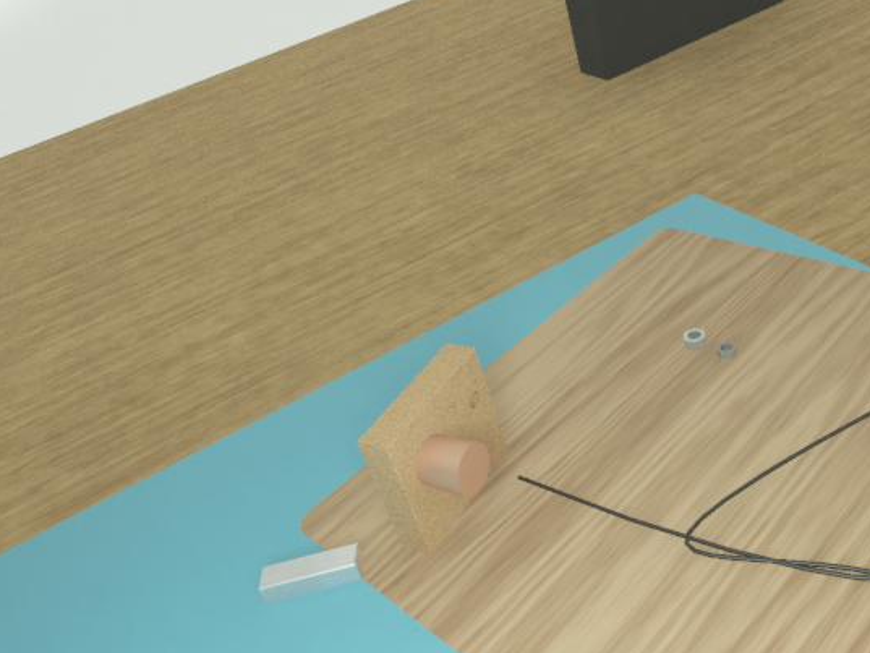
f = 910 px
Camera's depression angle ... 31°
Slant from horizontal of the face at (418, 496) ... 90°
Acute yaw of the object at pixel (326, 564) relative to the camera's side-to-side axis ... 1°
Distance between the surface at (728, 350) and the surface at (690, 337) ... 2 inches
